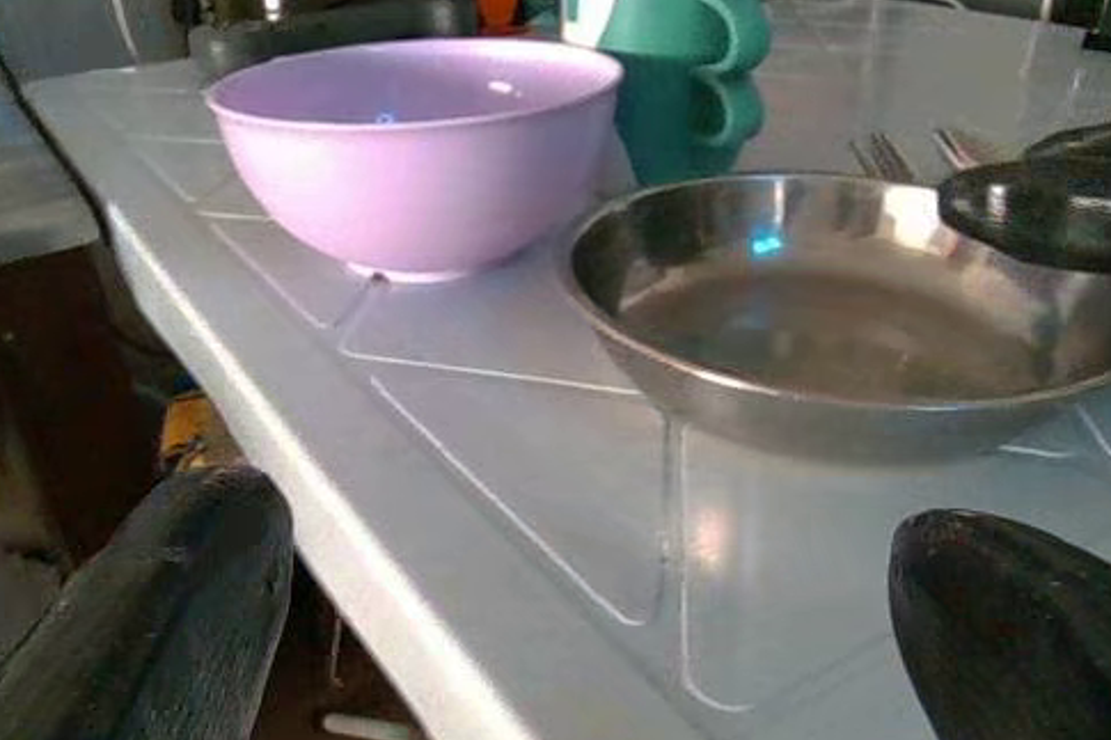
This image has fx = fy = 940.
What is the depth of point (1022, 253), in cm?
23.9
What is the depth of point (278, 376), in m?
0.28
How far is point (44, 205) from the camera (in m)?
0.42
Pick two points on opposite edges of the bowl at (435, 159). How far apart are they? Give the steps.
Physical span: about 12.1 cm
Edges: (232, 159), (599, 159)
Span in the image = 599 - 232 = 367 px
